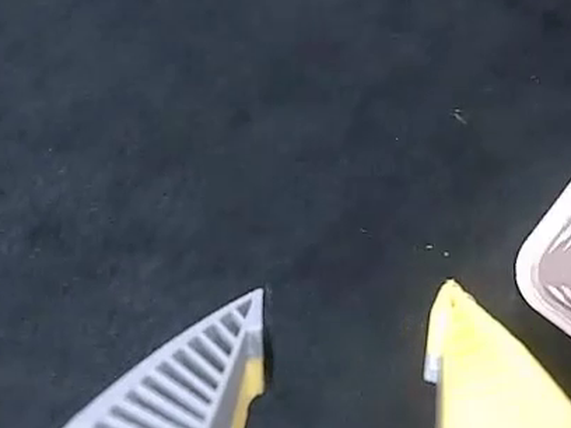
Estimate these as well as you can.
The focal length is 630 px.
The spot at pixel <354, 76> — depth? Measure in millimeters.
Roughly 266 mm.

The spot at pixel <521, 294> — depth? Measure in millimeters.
Roughly 250 mm.

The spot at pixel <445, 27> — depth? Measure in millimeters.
Roughly 265 mm.

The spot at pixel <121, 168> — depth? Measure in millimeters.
Roughly 270 mm.

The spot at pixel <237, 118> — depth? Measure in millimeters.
Roughly 269 mm.

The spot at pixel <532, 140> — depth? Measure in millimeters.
Roughly 257 mm.

